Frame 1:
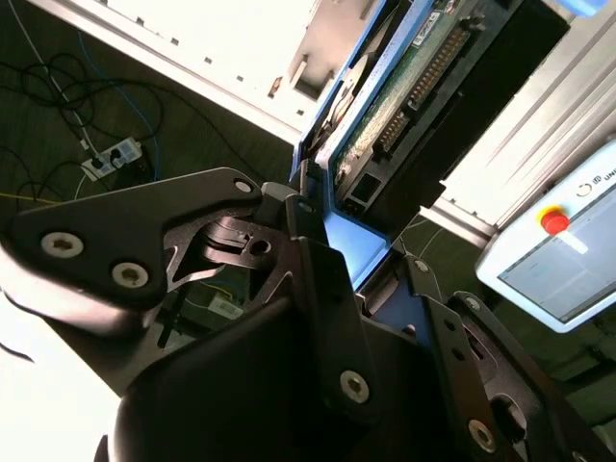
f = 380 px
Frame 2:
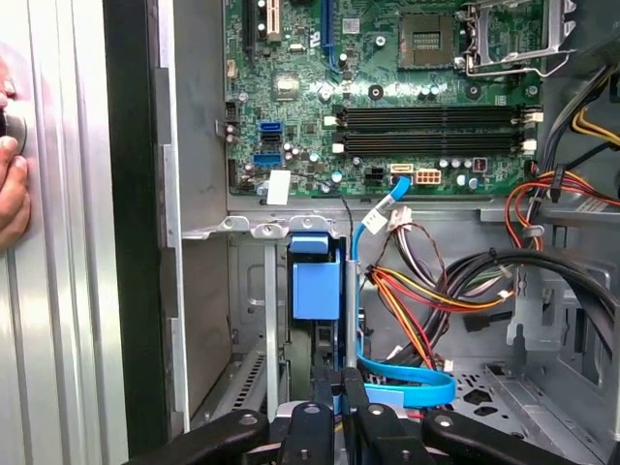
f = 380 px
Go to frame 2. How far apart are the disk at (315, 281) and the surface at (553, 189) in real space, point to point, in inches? 7.4
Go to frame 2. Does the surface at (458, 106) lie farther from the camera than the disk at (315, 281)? yep
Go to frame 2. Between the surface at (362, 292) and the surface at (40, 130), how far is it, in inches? 12.6
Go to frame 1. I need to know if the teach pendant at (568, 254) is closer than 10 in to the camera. nope
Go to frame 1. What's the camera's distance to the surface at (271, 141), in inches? 52.7
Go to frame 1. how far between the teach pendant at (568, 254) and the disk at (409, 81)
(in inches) 20.6
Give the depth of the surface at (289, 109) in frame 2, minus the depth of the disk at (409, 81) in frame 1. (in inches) 7.1
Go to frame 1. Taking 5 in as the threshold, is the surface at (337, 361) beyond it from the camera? nope
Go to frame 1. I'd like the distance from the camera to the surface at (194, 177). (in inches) 4.1
